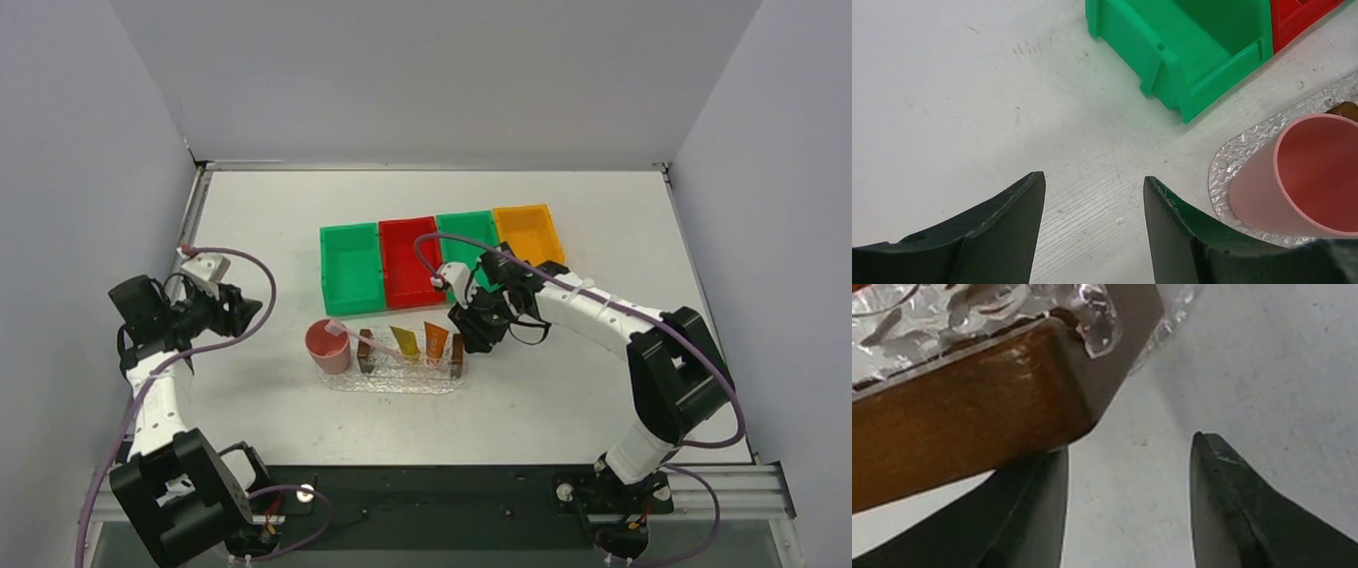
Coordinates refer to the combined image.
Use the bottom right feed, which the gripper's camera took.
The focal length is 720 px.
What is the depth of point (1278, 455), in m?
0.20
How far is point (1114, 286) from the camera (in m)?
0.13
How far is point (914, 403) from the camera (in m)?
0.11
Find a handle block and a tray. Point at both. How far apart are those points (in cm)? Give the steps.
Handle block: pixel (925, 426), depth ~ 11.2 cm
Tray: pixel (889, 317), depth ~ 11.8 cm
Offset in the image plane ~ 1.9 cm
Depth offset = 11.8 - 11.2 = 0.6 cm
Distance = sqrt(offset in the image plane**2 + depth offset**2) = sqrt(1.9**2 + 0.6**2) = 2.0 cm
